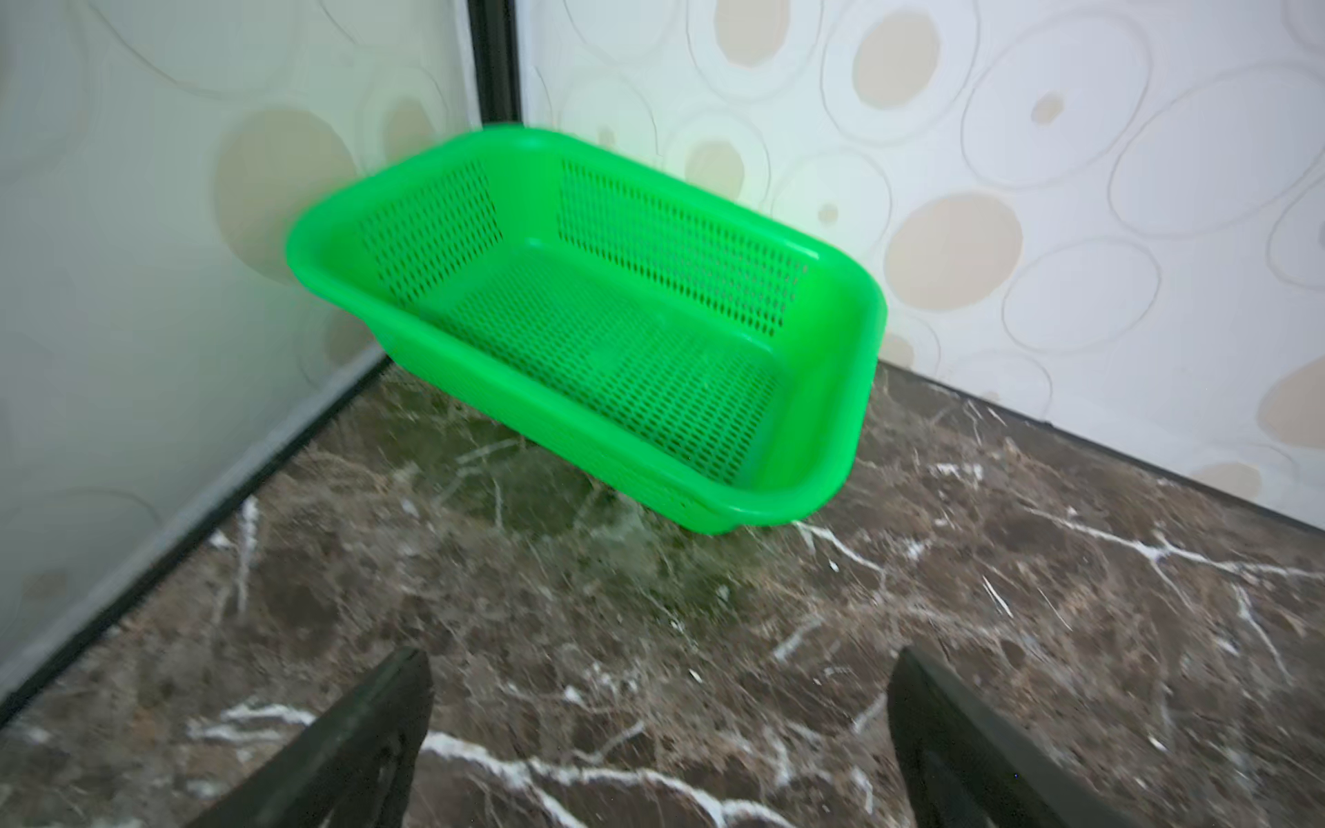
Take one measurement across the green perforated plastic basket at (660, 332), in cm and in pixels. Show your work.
Real size ≈ 37.2 cm
Edges: (377, 175), (856, 441)
Size in pixels = √((856 - 377)² + (441 - 175)²) = 548 px
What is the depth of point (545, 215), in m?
0.460
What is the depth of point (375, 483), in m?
0.303
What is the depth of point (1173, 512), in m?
0.397
